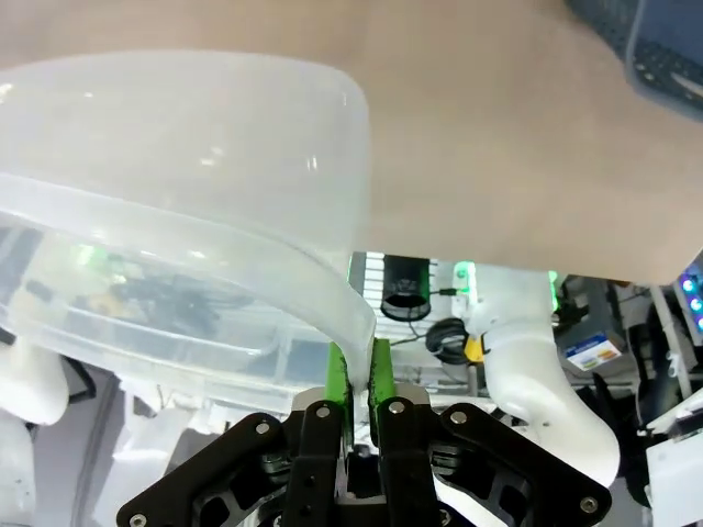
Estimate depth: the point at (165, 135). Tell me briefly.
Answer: The distance between the lens and the point at (165, 135) is 286 millimetres.
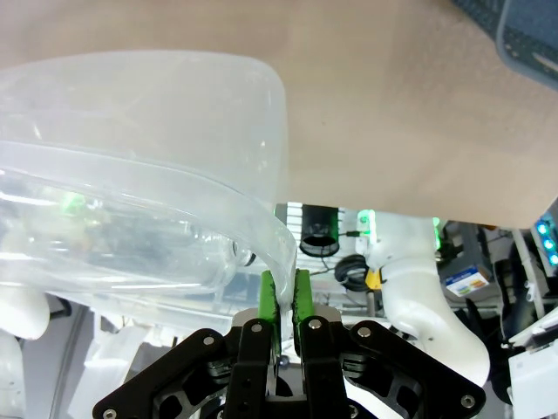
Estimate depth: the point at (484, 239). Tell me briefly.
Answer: The distance between the lens and the point at (484, 239) is 1589 millimetres.
